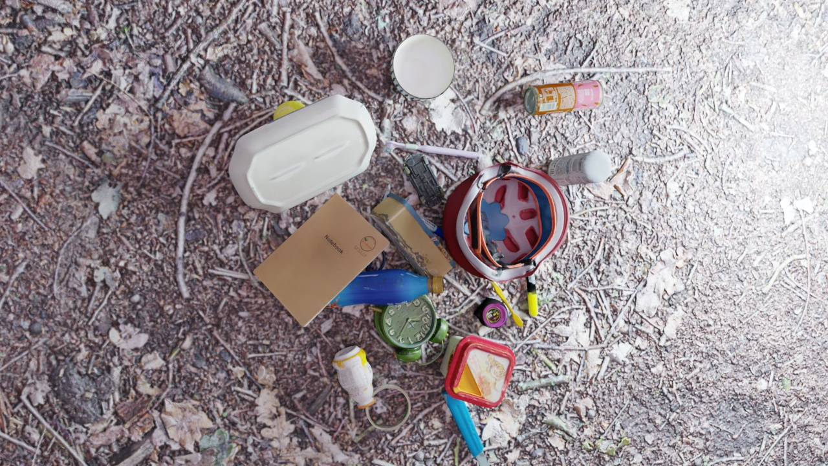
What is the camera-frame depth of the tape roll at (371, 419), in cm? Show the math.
Edges: (387, 383), (387, 431)
Real size parallel to the image plane ≈ 9.0 cm
Apparent size = 431 − 383 = 48 px
Focal length ≈ 590 px
Distance = focal length × real size ÷ apparent size = 590 × 9.0 ÷ 48 = 110.6 cm
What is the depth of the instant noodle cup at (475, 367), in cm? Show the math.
Edges: (490, 340), (469, 403)
Real size parallel to the image plane ≈ 12.3 cm
Apparent size = √((490 − 469)² + (403 − 340)²) = 66 px
Distance = focal length × real size ÷ apparent size = 590 × 12.3 ÷ 66 = 110.0 cm
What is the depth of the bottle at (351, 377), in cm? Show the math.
Edges: (344, 348), (368, 406)
Real size parallel to the image plane ≈ 11.4 cm
Apparent size = √((368 − 344)² + (406 − 348)²) = 63 px
Distance = focal length × real size ÷ apparent size = 590 × 11.4 ÷ 63 = 106.8 cm
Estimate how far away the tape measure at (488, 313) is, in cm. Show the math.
Edges: (481, 302), (503, 324)
Real size parallel to the image plane ≈ 6.0 cm
Apparent size = √((503 − 481)² + (324 − 302)²) = 31 px
Distance = focal length × real size ÷ apparent size = 590 × 6.0 ÷ 31 = 114.2 cm
